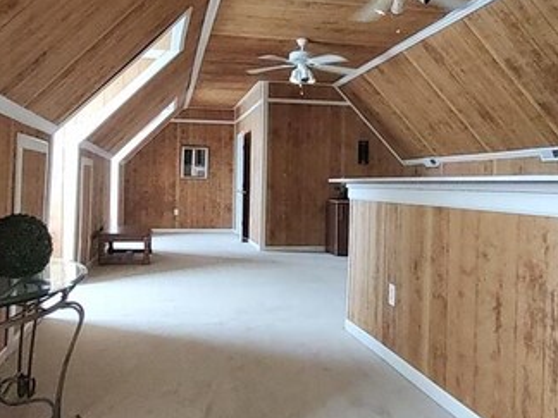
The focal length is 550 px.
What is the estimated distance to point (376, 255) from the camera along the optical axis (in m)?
3.54

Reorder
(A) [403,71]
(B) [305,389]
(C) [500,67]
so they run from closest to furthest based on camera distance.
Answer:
(B) [305,389], (C) [500,67], (A) [403,71]

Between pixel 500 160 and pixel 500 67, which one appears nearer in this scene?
pixel 500 67

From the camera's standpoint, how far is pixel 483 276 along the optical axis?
2.42 m

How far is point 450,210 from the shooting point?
2.68 meters

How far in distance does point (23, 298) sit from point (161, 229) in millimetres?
9498

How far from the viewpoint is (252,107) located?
31.5ft

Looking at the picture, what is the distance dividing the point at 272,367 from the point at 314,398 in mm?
496

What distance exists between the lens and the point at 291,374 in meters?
3.14

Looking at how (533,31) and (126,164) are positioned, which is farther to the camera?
(126,164)

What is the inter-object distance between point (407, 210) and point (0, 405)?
2314mm

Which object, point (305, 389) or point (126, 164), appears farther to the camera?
point (126, 164)

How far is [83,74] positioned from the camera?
349cm

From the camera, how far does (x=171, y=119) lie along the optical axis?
1100 cm

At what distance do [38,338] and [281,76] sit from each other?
5322 mm

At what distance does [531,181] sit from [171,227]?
32.6 feet

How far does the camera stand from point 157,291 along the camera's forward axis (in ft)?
17.6

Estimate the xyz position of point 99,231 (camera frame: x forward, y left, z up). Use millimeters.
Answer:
(7585, 2525, -309)

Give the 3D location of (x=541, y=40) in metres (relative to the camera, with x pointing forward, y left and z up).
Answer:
(4.32, -2.05, 1.32)

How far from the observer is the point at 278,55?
21.2ft

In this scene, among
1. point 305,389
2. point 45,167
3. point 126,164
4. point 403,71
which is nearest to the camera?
point 305,389

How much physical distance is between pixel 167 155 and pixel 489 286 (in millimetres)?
9637

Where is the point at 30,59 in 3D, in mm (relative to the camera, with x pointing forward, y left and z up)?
(2611, 1217, 734)
